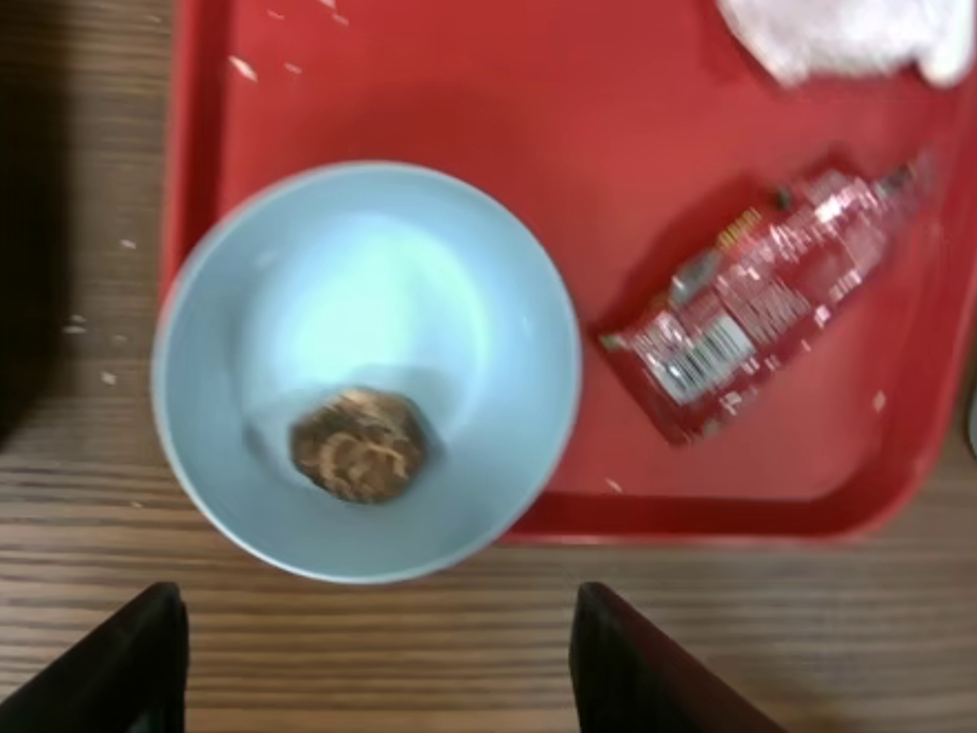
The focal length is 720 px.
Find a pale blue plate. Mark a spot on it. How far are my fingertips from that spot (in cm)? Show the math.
Where the fingertips would meet: at (377, 619), depth ≈ 9.5 cm
Pale blue plate: at (371, 280), depth ≈ 23.9 cm
Ahead = object depth - fingertip depth = 23.9 - 9.5 = 14.4 cm
Right of the fingertips ≈ -0.3 cm
Down from the fingertips ≈ -6.1 cm
Distance = √(ahead² + right² + down²) = √(14.4² + (-0.3)² + (-6.1)²) = 15.6 cm
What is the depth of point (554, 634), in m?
0.287
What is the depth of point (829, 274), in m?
0.248
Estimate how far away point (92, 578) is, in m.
0.247
